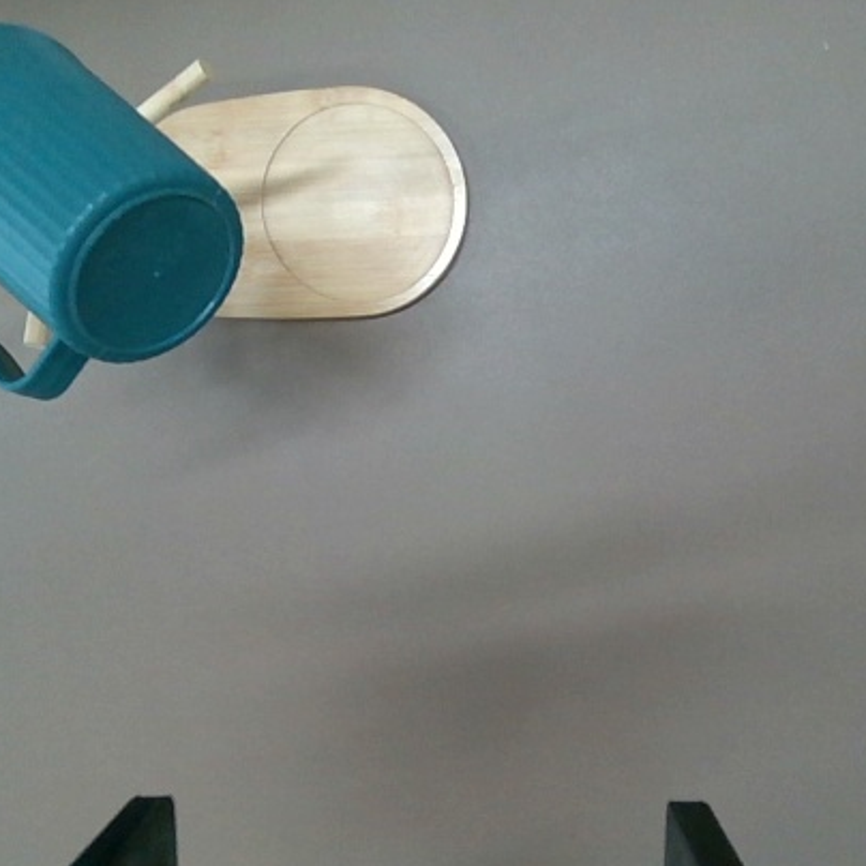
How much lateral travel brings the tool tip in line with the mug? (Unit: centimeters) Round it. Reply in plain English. I'd say 12 centimeters left.
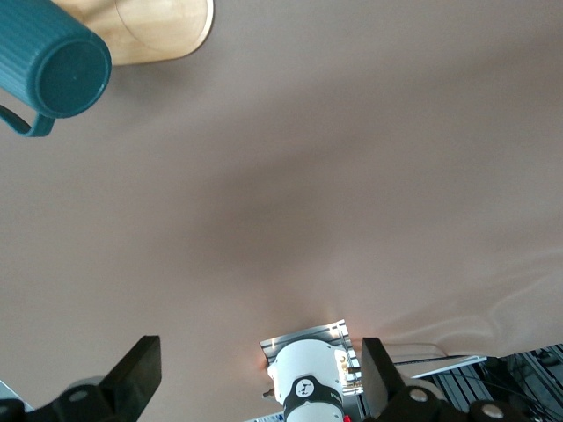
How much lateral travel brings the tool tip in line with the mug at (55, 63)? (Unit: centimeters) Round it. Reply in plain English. I'd say 16 centimeters left.
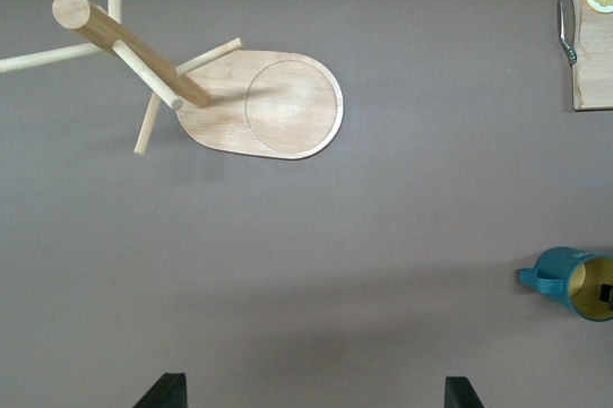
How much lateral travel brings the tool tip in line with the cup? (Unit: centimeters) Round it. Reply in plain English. I'd say 27 centimeters right.
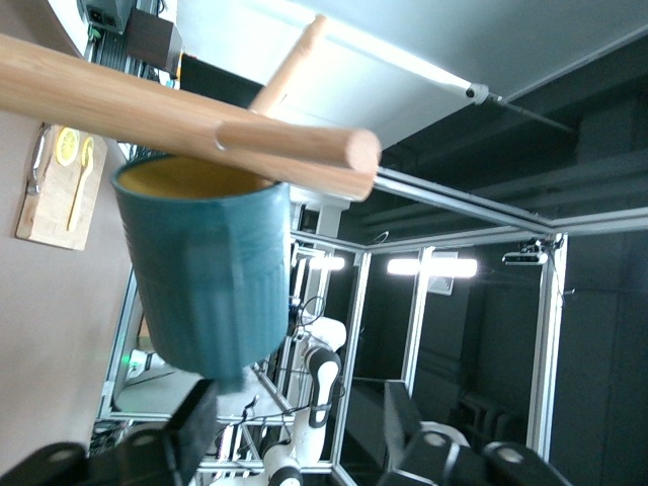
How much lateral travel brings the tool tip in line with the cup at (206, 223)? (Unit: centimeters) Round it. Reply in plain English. I'd say 3 centimeters left.
